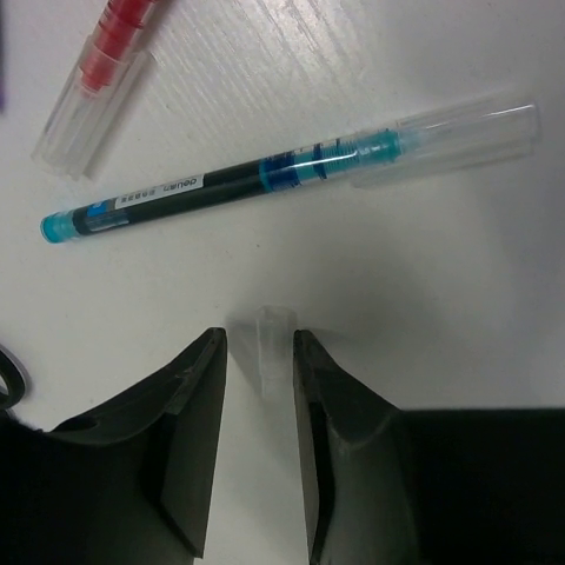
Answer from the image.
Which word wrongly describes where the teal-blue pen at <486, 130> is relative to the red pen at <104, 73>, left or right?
left
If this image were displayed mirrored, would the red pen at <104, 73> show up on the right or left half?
right
